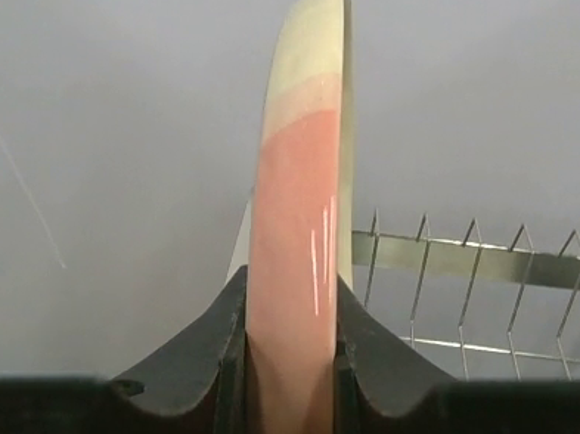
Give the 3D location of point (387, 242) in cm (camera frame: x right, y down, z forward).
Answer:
(5.7, 1.5, 33.9)

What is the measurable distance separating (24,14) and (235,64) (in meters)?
0.138

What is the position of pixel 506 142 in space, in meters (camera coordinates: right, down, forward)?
(0.174, -0.060, 0.458)

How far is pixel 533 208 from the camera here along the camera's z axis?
50.6 cm

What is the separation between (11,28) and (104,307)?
27.1cm

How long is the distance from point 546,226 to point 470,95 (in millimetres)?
170

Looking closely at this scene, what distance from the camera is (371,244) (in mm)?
342

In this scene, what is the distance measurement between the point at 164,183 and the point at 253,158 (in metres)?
0.074

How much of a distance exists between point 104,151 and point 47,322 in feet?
0.702

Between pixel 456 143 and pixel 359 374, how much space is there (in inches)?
15.82

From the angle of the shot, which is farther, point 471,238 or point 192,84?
point 471,238

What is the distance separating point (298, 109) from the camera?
0.355 ft

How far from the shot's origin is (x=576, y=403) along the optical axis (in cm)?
3.3

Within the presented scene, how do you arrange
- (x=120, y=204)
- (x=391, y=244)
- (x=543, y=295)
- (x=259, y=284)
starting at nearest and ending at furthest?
(x=259, y=284) → (x=391, y=244) → (x=120, y=204) → (x=543, y=295)

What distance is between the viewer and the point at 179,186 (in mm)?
461

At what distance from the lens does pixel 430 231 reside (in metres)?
0.512

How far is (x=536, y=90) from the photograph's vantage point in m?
0.428

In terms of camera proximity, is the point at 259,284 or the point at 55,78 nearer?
the point at 259,284

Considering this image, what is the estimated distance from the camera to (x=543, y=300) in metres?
0.589

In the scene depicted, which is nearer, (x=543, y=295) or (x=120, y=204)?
(x=120, y=204)

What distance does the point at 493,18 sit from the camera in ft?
1.280

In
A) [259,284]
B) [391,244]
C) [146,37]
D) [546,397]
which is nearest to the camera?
[546,397]

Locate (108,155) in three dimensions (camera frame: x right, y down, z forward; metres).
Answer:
(-0.137, -0.046, 0.437)
